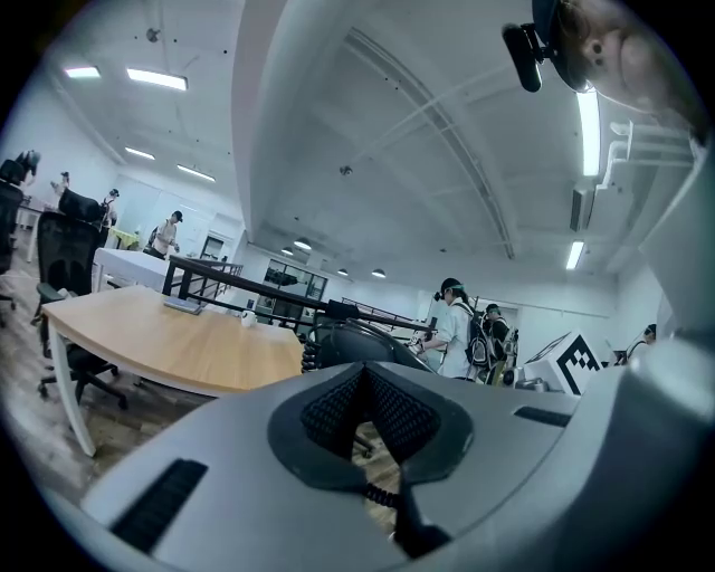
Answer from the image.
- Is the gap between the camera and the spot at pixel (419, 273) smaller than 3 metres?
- No
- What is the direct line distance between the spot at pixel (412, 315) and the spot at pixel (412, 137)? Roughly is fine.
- 542 centimetres or so.
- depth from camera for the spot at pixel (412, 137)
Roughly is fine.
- About 199 centimetres from the camera.
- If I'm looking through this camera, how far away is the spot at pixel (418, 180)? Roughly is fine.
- It's about 279 centimetres away.
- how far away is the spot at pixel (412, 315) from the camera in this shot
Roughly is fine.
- Around 608 centimetres.
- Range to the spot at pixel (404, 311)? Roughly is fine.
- It's roughly 612 centimetres from the lens.
